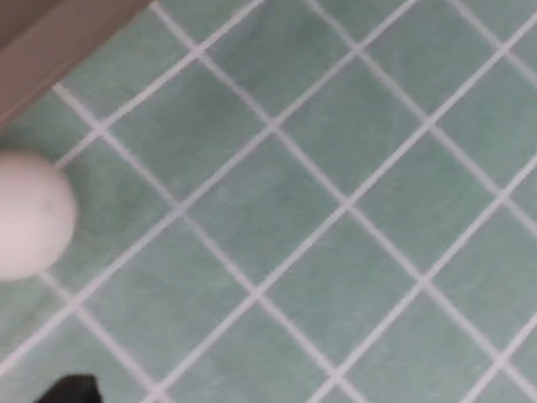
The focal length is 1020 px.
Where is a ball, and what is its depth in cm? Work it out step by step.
Pixel: (10, 208)
Edge pixels: (7, 151), (7, 280)
Size in pixels = 280 - 151 = 129 px
True size ≈ 3.6 cm
Distance from the camera = focal length × true size / size in pixels = 1020 × 3.6 / 129 = 28.5 cm
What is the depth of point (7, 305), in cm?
29.2
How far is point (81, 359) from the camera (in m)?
0.298
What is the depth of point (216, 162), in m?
0.329
